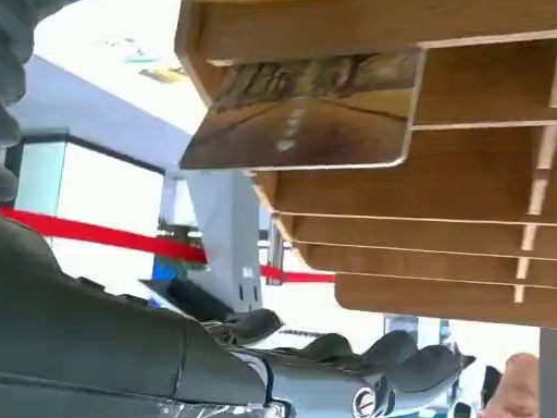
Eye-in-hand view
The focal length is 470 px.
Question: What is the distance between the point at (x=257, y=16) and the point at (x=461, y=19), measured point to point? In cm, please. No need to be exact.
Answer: About 6 cm

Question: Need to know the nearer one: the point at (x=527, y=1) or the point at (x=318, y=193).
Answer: The point at (x=527, y=1)

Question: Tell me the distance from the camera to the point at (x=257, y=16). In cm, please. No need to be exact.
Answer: About 13 cm

